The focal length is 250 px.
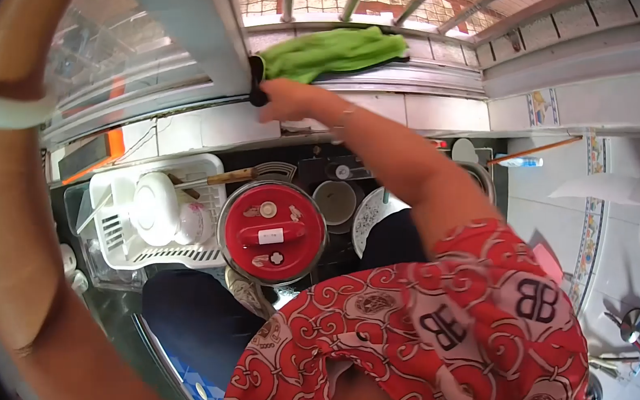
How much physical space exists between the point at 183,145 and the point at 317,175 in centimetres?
39.7

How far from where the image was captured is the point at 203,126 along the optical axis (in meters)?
0.399

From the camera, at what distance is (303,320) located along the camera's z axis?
11.06 inches

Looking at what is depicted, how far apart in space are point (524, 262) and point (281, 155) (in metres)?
1.385

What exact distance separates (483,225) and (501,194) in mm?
828

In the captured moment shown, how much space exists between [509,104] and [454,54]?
17.8cm

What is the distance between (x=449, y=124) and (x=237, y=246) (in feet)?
1.598

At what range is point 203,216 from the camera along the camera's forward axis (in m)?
0.596

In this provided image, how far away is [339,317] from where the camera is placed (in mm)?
280

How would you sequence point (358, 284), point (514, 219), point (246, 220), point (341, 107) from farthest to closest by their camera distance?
point (514, 219) > point (246, 220) > point (358, 284) > point (341, 107)

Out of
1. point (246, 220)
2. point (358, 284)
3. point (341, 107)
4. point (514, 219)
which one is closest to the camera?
point (341, 107)

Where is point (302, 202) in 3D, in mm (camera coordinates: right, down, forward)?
(-29, 5, 411)

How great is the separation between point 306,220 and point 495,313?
1.049ft

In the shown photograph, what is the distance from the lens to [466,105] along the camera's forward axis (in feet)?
1.539

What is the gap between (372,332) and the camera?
220mm

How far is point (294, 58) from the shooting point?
38.3 centimetres

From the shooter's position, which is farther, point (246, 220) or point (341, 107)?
point (246, 220)

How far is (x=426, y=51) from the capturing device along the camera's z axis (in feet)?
1.465

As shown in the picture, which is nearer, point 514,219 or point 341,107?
point 341,107

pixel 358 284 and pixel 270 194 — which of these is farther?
pixel 270 194

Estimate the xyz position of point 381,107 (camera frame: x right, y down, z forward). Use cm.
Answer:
(11.6, -17.6, 44.1)

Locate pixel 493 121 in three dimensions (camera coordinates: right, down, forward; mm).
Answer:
(414, -185, 470)

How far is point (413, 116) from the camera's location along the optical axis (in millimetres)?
457
